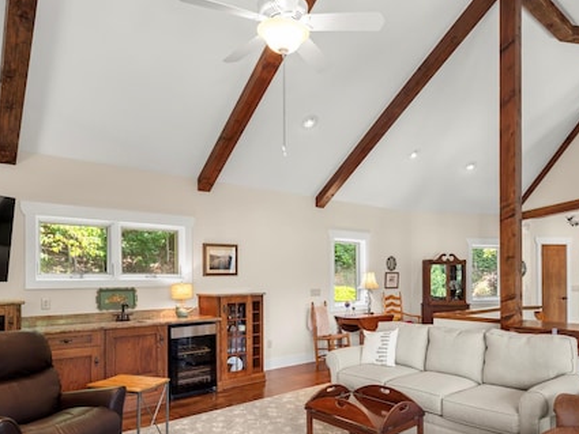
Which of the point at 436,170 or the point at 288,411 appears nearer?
the point at 288,411

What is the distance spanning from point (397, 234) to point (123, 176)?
505 centimetres

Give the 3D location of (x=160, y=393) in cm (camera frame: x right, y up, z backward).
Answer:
(-136, -189, -511)

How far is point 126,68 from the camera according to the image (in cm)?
455

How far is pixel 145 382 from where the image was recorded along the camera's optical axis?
3.79 meters

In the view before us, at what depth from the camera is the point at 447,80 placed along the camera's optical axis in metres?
6.03

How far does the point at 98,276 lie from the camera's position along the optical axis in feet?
17.8

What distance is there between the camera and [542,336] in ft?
11.4

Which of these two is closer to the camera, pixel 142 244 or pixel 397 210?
pixel 142 244

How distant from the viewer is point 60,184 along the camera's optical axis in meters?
5.15

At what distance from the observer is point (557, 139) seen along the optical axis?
7.70m

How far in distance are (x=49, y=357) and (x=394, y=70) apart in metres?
4.56

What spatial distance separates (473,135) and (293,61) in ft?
12.1

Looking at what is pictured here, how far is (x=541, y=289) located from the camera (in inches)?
354

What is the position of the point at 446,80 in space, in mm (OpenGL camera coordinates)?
(2076, 1798, -6024)

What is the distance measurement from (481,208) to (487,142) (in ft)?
7.05

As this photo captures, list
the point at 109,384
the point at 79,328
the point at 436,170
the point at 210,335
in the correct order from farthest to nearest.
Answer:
the point at 436,170 > the point at 210,335 > the point at 79,328 > the point at 109,384

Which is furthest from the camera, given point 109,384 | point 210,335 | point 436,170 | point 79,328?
point 436,170

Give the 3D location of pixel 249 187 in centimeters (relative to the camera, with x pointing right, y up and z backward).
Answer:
(-53, 42, -666)

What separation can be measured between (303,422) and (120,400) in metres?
1.70

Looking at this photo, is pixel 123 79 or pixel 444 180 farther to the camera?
pixel 444 180

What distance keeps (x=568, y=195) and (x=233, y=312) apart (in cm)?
598

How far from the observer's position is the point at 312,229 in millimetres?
7383
